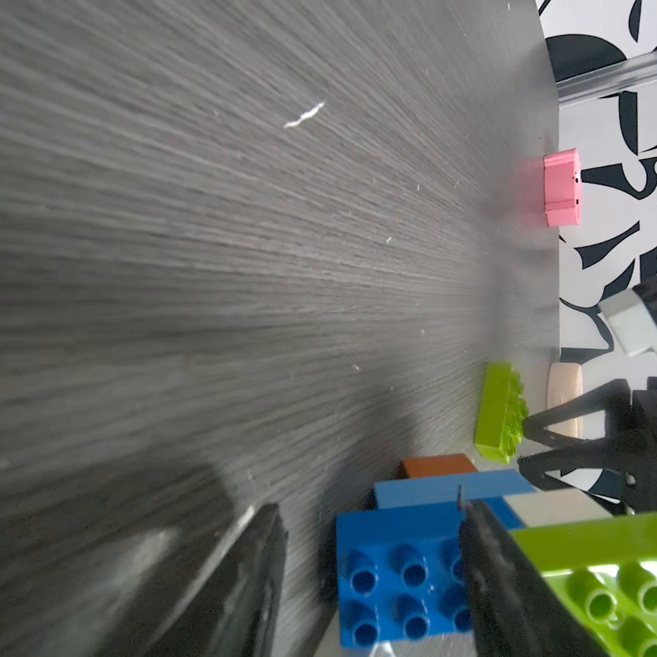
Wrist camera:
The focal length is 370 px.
- the blue brick at 399,573 horizontal offset from tool tip: right by 0.4 in
- Tool tip up/down in camera frame to the blue brick at 399,573: down
